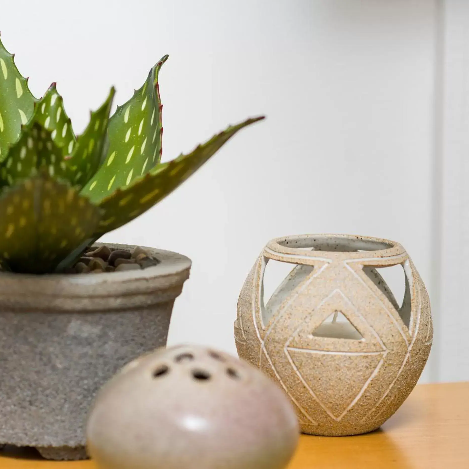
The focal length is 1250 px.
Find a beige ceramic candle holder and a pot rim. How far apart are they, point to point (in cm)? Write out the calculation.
Beige ceramic candle holder: pixel (341, 345), depth: about 69.1 cm
Pot rim: pixel (59, 284), depth: about 63.4 cm
Difference across the image: about 15.5 cm
Depth difference = 69.1 - 63.4 = 5.7 cm
Straight-line distance = sqrt(difference across the image^2 + depth difference^2) = sqrt(15.5^2 + 5.7^2) = 16.5 cm
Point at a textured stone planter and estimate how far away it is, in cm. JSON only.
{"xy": [49, 342], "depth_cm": 64.7}
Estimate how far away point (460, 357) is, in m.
1.01
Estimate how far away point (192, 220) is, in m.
0.95
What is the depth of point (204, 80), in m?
0.94
